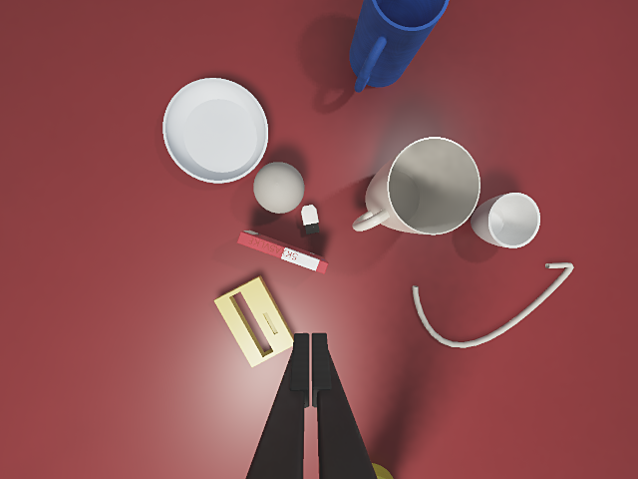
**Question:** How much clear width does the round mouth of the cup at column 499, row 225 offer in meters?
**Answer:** 0.06

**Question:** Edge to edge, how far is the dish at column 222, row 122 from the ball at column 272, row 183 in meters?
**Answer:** 0.01

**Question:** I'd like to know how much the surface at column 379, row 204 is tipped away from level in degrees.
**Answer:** 88

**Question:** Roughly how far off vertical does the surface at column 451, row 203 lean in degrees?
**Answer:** 2

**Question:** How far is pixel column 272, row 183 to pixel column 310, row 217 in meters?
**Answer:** 0.07

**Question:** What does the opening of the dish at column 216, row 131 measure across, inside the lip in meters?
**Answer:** 0.11

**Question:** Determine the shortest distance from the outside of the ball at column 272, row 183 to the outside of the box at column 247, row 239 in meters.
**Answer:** 0.03

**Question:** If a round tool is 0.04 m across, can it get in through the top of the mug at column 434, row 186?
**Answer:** yes

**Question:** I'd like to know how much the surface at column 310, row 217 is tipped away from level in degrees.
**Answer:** 1

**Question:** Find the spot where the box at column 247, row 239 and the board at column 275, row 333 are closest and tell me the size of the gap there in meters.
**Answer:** 0.04

